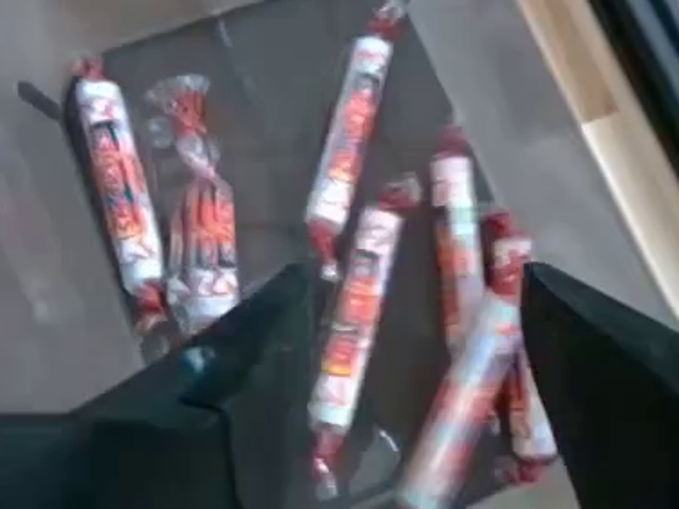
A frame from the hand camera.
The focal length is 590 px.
TCP lateral offset to the grey bin at <17, 37> - left: 13cm
the grey bin at <17, 37> vertical displacement from fingertip boresight, wrist camera - up: 4cm
the grey bin at <17, 37> depth (from camera) - 19cm
